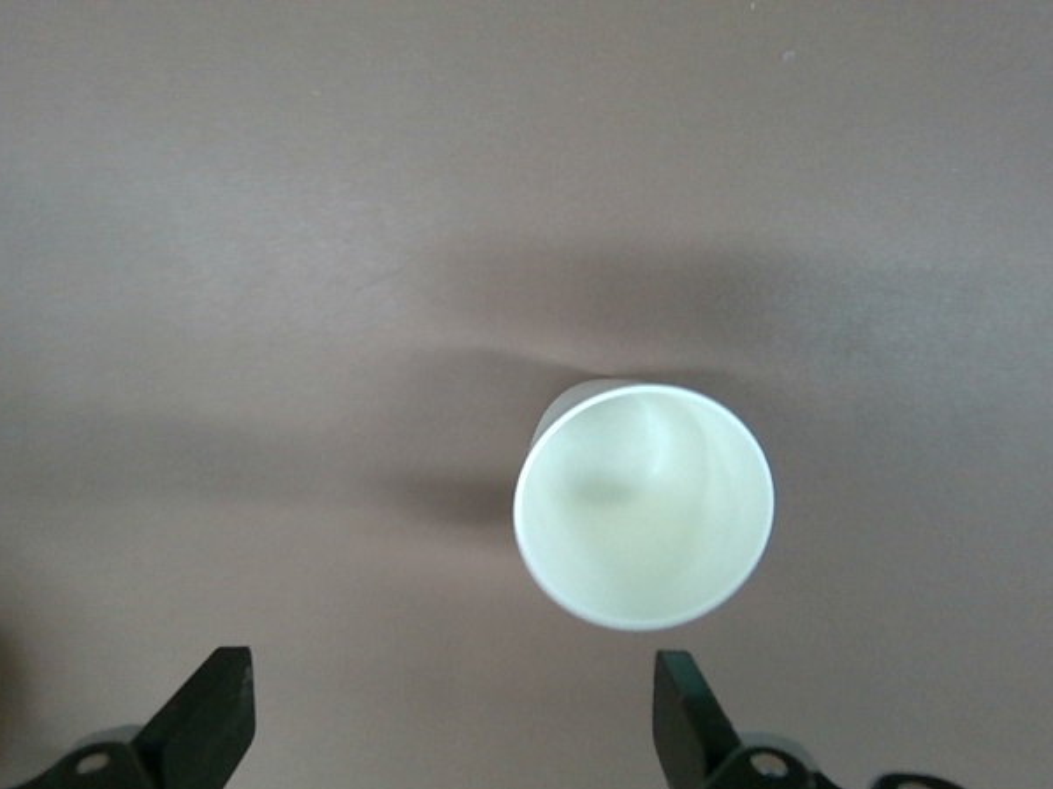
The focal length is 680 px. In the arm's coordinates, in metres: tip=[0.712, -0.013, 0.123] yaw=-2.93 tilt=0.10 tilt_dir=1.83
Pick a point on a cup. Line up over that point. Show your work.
Cup: pixel (644, 496)
Spot straight below the gripper: (470, 520)
Offset right in the picture ≈ 0.072 m
Offset up in the picture ≈ 0.011 m
Picture right, in the arm's axes = (cos(yaw), sin(yaw)) = (cos(-2.93), sin(-2.93)) = (-0.978, -0.210)
Picture up, in the arm's axes = (-sin(yaw), cos(yaw)) = (0.210, -0.978)
Move = offset right × picture right + offset up × picture up = 0.072 × (-0.978, -0.210) + 0.011 × (0.210, -0.978) = (-0.068, -0.026) m
New position = tip + move = (0.712, -0.013) + (-0.068, -0.026) = (0.644, -0.039) m
Distance to move = √((-0.068)² + (-0.026)²) = 0.073 m
Lined up to begin with (within 0.02 m)? 0.073 ≥ 0.02, so no
